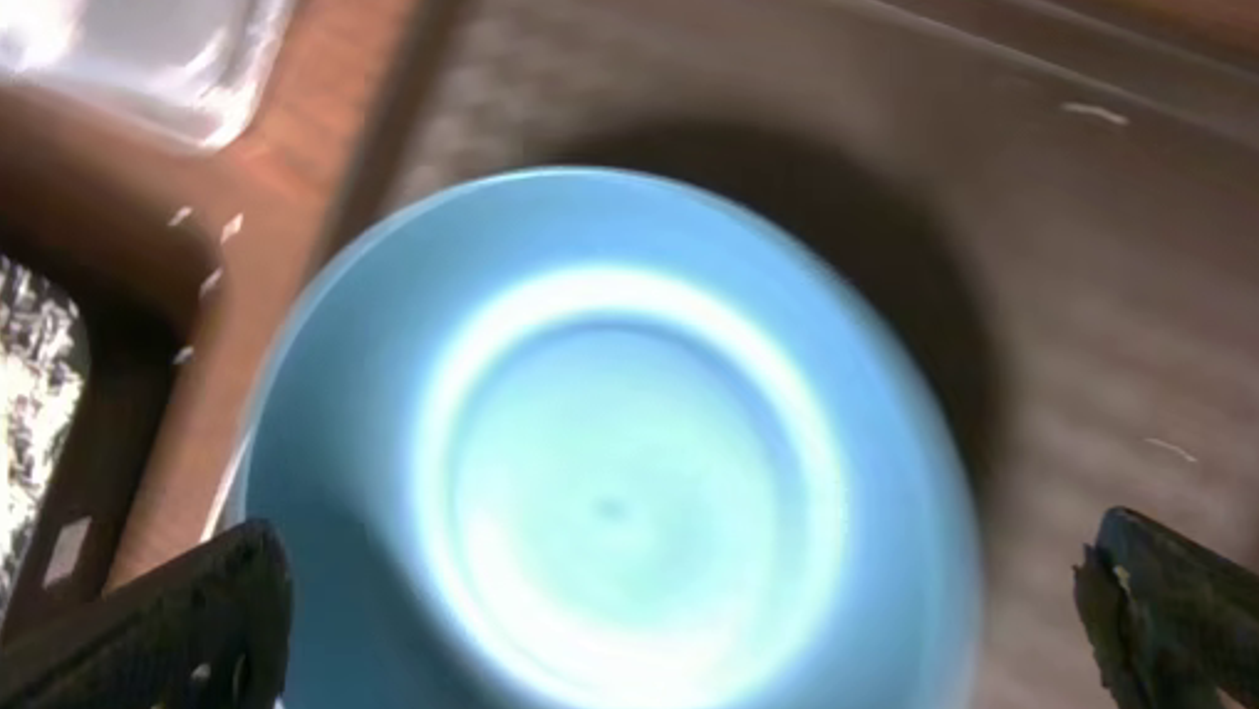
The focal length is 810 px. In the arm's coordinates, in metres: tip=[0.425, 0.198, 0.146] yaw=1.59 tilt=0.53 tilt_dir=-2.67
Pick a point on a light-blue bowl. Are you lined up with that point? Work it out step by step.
Light-blue bowl: at (600, 477)
Where the gripper would land: (804, 431)
Offset right in the image: about -0.064 m
Offset up in the image: about -0.017 m
Image right, in the arm's axes = (cos(yaw), sin(yaw)) = (cos(1.59), sin(1.59)) = (-0.019, 1.000)
Image up, in the arm's axes = (-sin(yaw), cos(yaw)) = (-1.000, -0.019)
Move = offset right * image right + offset up * image up = -0.064 * (-0.019, 1.000) + (-0.017) * (-1.000, -0.019) = (0.018, -0.064) m
Goal = tip + move = (0.425, 0.198) + (0.018, -0.064) = (0.443, 0.134) m
Length of the move = sqrt(0.018^2 + (-0.064)^2) = 0.066 m
Lined up (within 0.02 m)? 0.066 >= 0.02, so no
